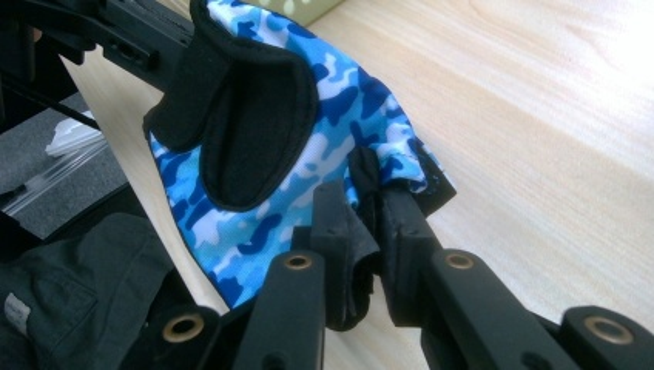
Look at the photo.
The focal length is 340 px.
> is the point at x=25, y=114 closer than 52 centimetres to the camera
no
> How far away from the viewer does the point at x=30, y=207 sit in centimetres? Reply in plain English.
From the lens, the point at x=30, y=207 is about 107.7 centimetres away.
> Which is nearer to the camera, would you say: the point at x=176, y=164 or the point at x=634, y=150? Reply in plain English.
In this photo, of the point at x=176, y=164 and the point at x=634, y=150, the one closer to the camera is the point at x=176, y=164.
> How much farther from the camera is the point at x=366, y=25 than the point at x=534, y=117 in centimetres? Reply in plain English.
How much farther the point at x=366, y=25 is than the point at x=534, y=117 from the camera: 6.2 centimetres.
